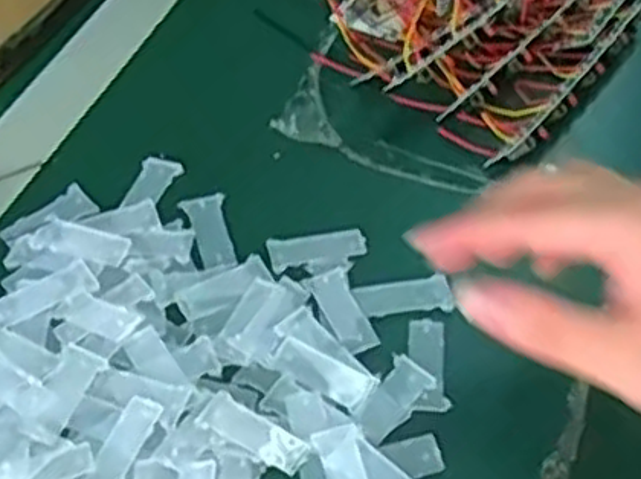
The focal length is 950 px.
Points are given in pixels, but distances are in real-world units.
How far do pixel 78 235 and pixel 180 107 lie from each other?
0.107 m

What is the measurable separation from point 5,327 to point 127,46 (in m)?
0.213

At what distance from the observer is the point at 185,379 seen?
0.422m

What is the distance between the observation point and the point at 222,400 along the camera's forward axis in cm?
41.2

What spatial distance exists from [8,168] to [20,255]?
0.205 feet

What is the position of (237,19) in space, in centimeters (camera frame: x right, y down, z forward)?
(-5.2, -13.8, 60.4)

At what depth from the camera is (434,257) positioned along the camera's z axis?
380mm

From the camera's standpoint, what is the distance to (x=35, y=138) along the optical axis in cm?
52.9

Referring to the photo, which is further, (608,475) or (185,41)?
(185,41)

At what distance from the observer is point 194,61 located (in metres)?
0.579

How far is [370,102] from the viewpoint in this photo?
55.4 cm

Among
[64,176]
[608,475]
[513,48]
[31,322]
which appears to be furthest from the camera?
[513,48]

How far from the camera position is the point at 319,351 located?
436 mm

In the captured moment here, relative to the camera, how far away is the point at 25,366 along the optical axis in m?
0.426

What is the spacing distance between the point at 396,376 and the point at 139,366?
11.6cm

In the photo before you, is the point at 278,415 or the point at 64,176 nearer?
the point at 278,415

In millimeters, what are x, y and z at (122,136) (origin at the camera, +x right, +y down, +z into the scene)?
(-109, -57, 532)

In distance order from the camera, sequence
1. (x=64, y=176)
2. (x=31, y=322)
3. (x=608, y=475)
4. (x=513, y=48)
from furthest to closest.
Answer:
(x=513, y=48)
(x=64, y=176)
(x=31, y=322)
(x=608, y=475)

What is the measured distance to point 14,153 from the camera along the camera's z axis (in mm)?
523

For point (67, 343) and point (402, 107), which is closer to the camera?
point (67, 343)

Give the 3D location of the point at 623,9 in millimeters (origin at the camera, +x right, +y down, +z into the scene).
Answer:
(184, -139, 583)

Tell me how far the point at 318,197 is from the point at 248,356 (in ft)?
0.363

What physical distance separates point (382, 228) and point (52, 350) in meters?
0.173
